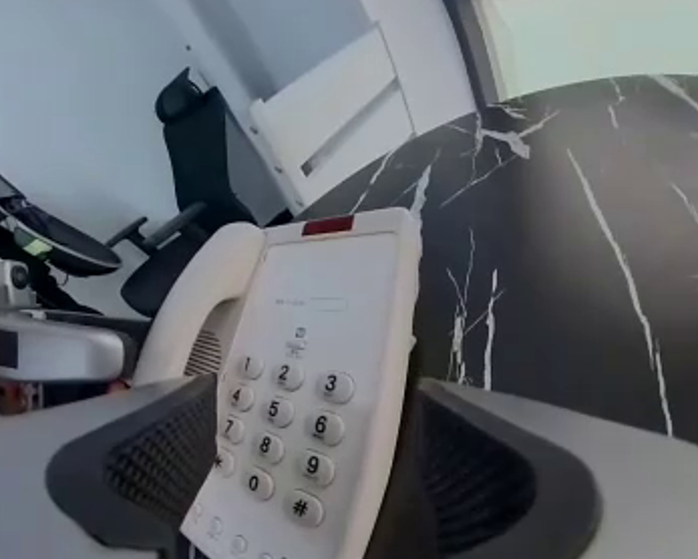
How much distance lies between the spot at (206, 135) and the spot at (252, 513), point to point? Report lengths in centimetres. 127.1 centimetres.
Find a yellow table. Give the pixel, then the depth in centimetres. No yellow table in this image.
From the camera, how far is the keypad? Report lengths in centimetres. 14.3 centimetres.
